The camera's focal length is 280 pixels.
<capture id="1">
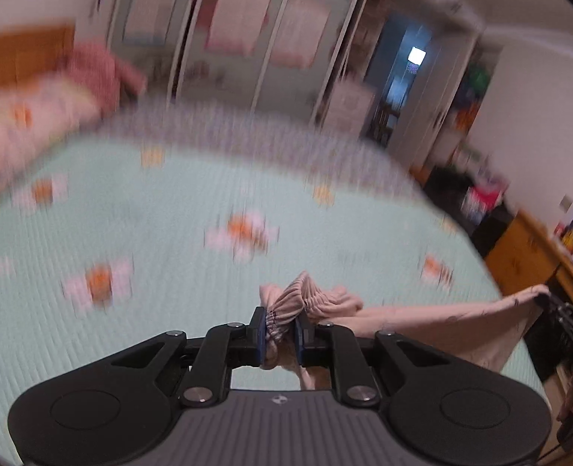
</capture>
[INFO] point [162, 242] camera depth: 51.6 cm
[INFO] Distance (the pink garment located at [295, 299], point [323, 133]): 151.6 cm
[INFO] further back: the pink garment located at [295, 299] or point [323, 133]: point [323, 133]
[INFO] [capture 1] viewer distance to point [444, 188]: 171.2 cm
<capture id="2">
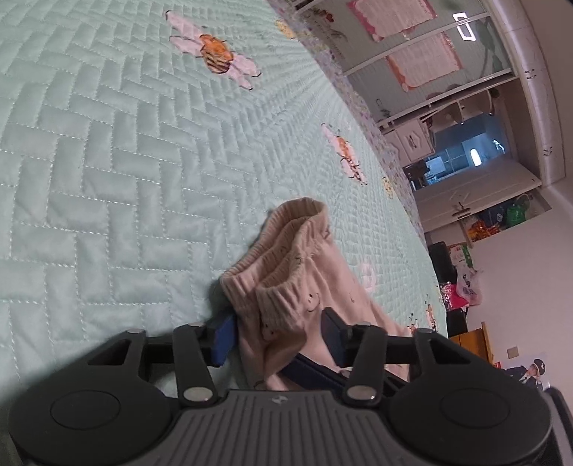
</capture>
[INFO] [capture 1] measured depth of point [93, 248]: 44.2 cm
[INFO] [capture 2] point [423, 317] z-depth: 65.8 cm
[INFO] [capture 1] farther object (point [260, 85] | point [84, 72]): point [260, 85]
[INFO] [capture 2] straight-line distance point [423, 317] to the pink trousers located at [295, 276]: 66.0 cm
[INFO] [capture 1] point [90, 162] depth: 67.7 cm
